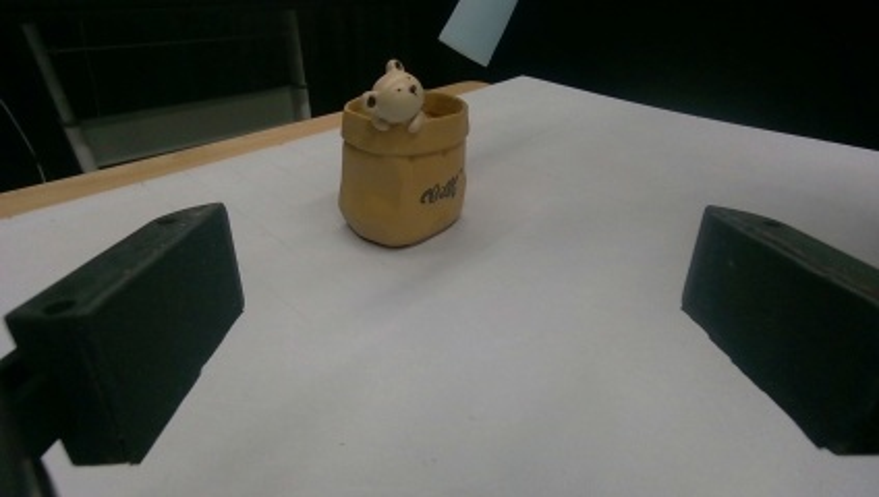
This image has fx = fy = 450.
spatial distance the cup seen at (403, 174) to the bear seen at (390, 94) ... 0.05 meters
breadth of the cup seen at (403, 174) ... 0.07 meters
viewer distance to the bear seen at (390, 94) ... 0.22 meters
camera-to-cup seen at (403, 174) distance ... 0.25 meters
